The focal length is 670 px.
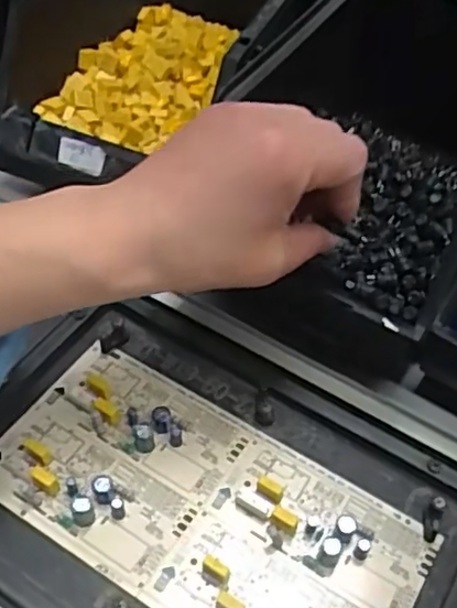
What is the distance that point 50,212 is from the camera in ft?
0.92

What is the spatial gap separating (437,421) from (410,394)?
0.02 metres

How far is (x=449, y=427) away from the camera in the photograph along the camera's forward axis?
35.4cm

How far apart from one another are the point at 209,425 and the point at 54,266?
0.14 metres

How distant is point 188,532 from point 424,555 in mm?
114

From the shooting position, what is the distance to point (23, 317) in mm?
278

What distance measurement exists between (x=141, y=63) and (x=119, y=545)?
33.7 centimetres

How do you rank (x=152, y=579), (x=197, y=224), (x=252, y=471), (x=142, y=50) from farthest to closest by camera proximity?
(x=142, y=50), (x=252, y=471), (x=152, y=579), (x=197, y=224)

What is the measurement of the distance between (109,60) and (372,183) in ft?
0.69

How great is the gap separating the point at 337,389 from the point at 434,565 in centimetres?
10.4

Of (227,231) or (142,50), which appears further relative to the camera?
(142,50)

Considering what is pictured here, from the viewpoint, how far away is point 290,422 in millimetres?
359

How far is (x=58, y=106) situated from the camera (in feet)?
1.49

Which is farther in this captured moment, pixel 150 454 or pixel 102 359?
pixel 102 359

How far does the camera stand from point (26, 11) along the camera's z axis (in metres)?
0.42

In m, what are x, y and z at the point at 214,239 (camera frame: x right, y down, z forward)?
(-0.005, -0.025, 0.265)

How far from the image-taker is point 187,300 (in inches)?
15.92

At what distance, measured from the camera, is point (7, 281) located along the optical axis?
0.869 feet

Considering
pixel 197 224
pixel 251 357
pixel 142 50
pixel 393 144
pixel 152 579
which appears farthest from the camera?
pixel 142 50

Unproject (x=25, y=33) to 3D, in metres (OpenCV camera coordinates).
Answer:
(-0.123, -0.164, 0.424)

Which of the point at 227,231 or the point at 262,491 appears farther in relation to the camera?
the point at 262,491

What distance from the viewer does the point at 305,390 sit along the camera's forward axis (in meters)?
0.37

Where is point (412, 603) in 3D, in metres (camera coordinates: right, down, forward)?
(0.085, 0.138, 0.299)
